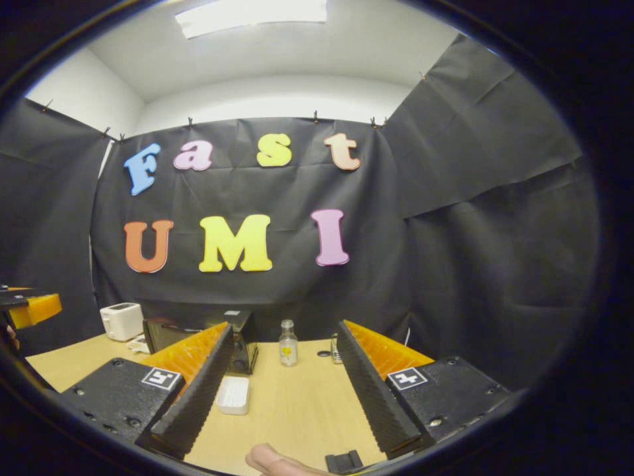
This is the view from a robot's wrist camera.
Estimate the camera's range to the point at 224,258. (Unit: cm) 91.9 centimeters.
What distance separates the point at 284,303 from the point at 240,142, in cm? My estimate is 101.5 centimeters.
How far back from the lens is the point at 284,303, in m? Around 0.940 meters.
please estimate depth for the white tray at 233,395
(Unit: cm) I'd say 36.6 centimeters.
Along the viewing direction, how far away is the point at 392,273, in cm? Approximately 102.1 centimeters.
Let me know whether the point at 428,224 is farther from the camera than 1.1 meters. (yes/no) No.
